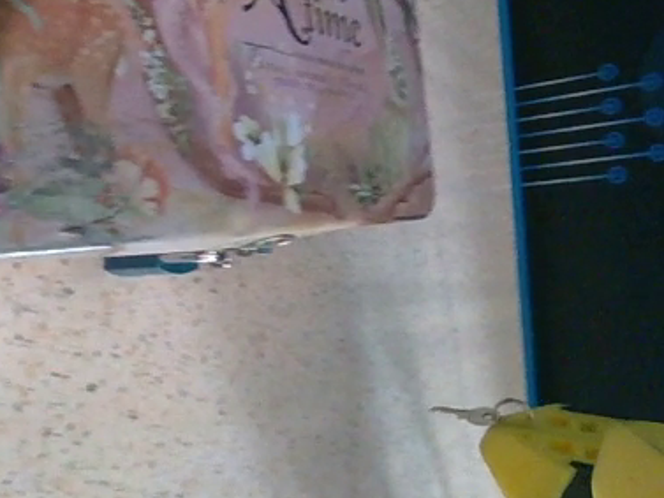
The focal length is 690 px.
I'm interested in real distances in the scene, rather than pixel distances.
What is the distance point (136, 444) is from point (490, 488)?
16.34 inches

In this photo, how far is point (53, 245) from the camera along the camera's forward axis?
0.444ft

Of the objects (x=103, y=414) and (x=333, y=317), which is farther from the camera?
(x=333, y=317)

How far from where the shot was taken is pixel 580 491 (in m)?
0.27

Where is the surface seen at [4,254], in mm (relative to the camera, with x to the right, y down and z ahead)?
(-63, 1, 126)

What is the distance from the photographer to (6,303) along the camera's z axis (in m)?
0.22

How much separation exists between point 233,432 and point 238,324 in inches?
1.91

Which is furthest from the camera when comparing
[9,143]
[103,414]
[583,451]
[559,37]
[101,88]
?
[559,37]

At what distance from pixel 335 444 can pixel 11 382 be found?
0.702 feet

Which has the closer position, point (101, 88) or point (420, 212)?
point (101, 88)

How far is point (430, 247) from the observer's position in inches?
20.87

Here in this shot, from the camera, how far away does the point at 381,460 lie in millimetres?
439

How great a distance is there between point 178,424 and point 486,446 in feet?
0.42

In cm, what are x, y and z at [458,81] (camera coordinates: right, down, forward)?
(11.1, -14.9, 61.3)

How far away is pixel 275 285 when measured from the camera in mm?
352

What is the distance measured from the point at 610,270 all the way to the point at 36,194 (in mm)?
700

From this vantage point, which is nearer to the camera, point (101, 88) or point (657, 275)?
point (101, 88)

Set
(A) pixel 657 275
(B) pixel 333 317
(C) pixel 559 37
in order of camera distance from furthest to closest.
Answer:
(C) pixel 559 37 > (A) pixel 657 275 > (B) pixel 333 317

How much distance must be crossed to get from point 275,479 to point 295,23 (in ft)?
0.73

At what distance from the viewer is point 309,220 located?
8.76 inches

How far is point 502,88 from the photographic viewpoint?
0.73 m

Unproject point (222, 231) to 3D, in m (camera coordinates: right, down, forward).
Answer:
(-0.030, -0.005, 0.184)

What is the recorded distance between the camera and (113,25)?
0.503 feet
